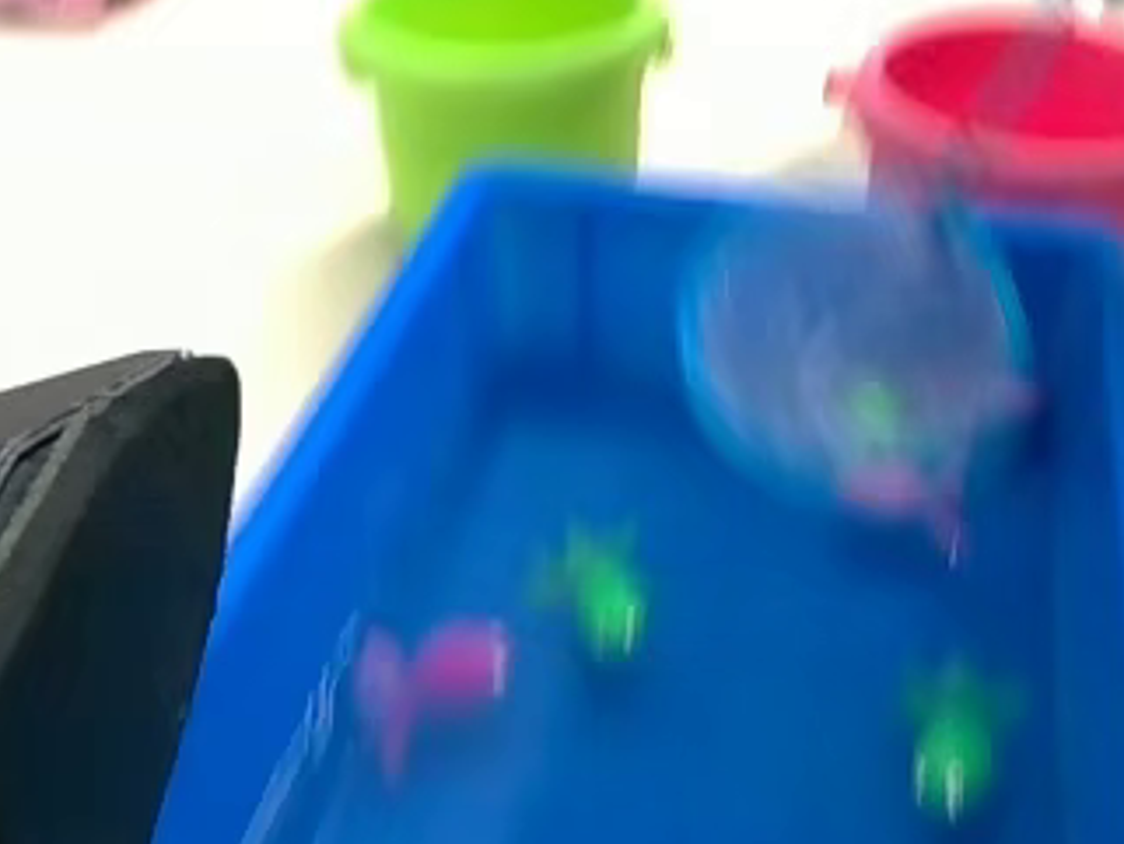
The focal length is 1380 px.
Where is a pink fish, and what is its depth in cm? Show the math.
Pixel: (456, 674)
Opposite edges: (361, 721), (492, 621)
Size in the image = √((492 − 361)² + (721 − 621)²) = 165 px
Physical size ≈ 4.0 cm
Depth = focal length × physical size ÷ size in the image = 1380 × 4.0 ÷ 165 = 33.5 cm
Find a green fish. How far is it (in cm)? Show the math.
Pixel: (597, 579)
Opposite edges: (540, 595), (646, 595)
Size in the image = 646 − 540 = 106 px
Physical size ≈ 2.7 cm
Depth = focal length × physical size ÷ size in the image = 1380 × 2.7 ÷ 106 = 35.2 cm
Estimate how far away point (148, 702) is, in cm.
8.0
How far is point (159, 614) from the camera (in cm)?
8.2
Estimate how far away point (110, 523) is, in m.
0.074
